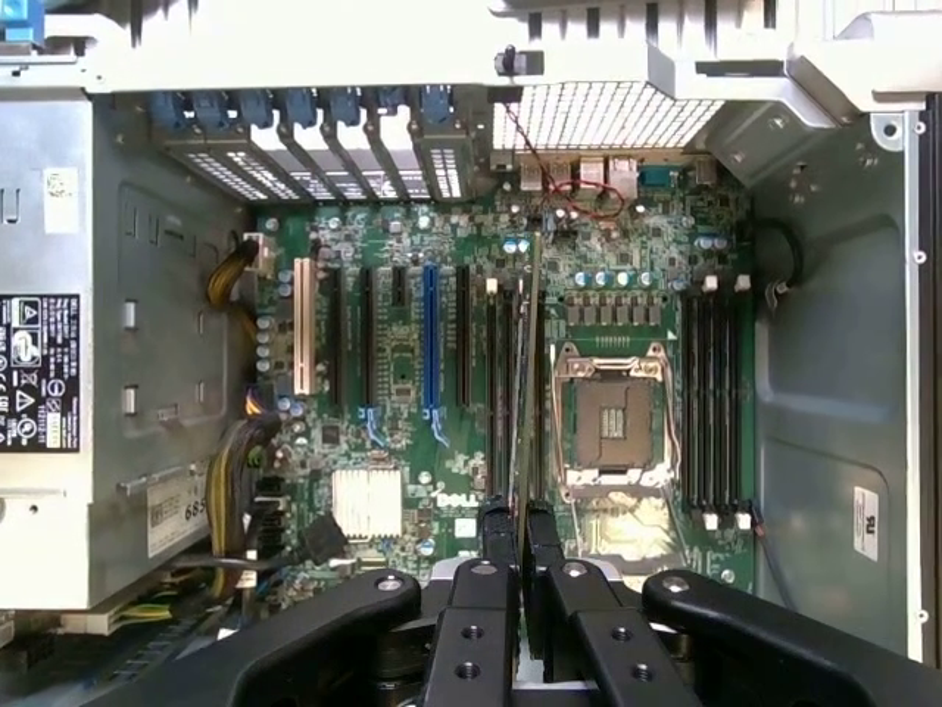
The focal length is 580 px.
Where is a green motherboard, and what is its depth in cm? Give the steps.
Location: (380, 452)
Edges: (252, 390), (684, 379)
Span in the image = √((684 − 252)² + (390 − 379)²) = 432 px
Real span ≈ 27.1 cm
Distance = focal length × real span / span in the image = 580 × 27.1 / 432 = 36.4 cm
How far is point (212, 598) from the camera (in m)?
0.308
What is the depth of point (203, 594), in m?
0.311
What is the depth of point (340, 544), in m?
0.332
